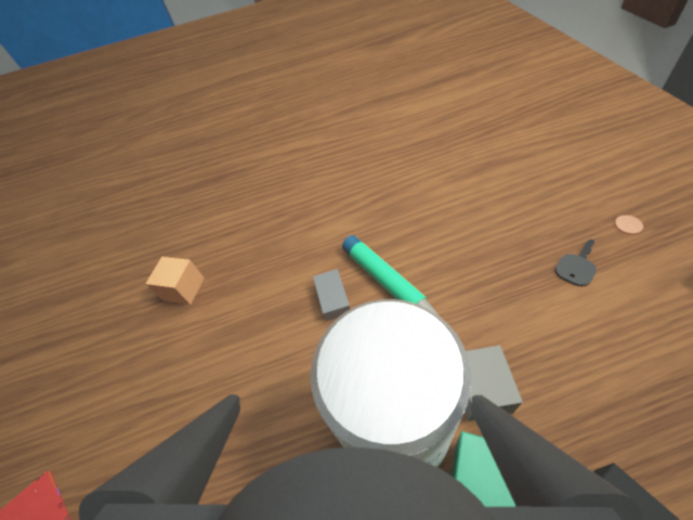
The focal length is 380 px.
Operator: Estimate depth: the key seen at <577, 267>. Give it in centimetres. No need to be exact. Leave out the unit.
Robot: 31
Operator: Taking 40 cm as the threshold, is the block seen at <492, 379> beyond it from the camera?
Robot: no
Operator: Distance of the coin seen at <628, 224> from camera < 70 cm?
Robot: yes
Operator: How far is the can seen at <392, 379> from where the picture was taken? Give it in centimetres. No need to be exact. Leave out the unit.
Robot: 17
